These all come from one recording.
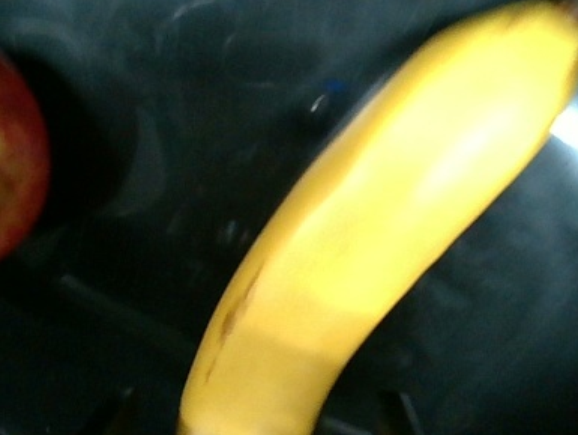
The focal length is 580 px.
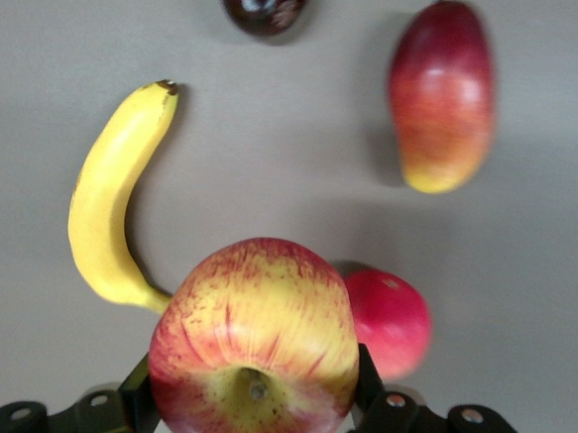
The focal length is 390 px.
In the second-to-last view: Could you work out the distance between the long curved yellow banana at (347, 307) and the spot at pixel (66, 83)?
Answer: 10.1 cm
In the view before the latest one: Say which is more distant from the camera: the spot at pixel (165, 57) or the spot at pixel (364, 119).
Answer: the spot at pixel (165, 57)
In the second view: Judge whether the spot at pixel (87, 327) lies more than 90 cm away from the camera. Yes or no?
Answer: no
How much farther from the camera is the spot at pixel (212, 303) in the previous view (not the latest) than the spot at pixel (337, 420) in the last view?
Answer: 5.4 cm
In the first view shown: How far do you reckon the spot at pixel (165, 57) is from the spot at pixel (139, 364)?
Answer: 9.5 cm
